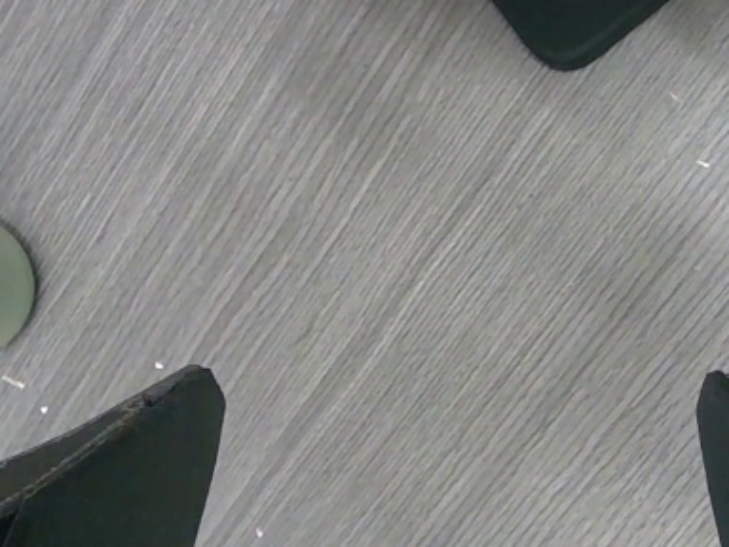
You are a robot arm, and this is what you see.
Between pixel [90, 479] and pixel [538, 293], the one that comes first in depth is pixel [90, 479].
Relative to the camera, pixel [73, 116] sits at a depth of 33.4 cm.
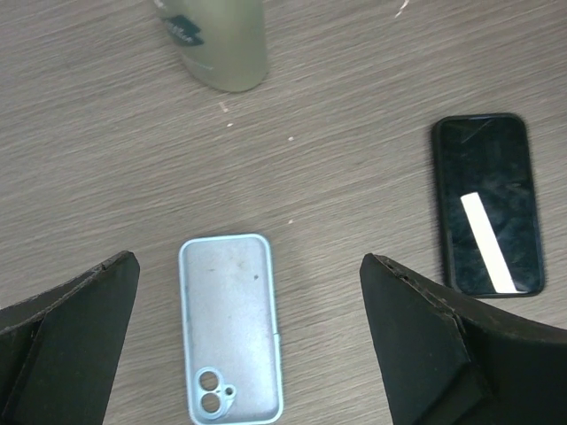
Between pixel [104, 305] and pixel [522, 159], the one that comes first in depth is pixel [104, 305].
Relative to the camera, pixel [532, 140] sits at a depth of 33.6 cm.
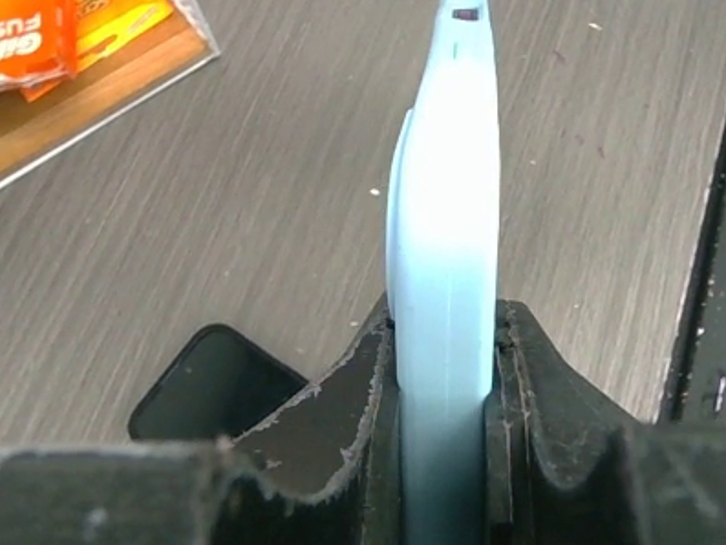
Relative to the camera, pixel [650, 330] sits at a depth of 43.0 cm.
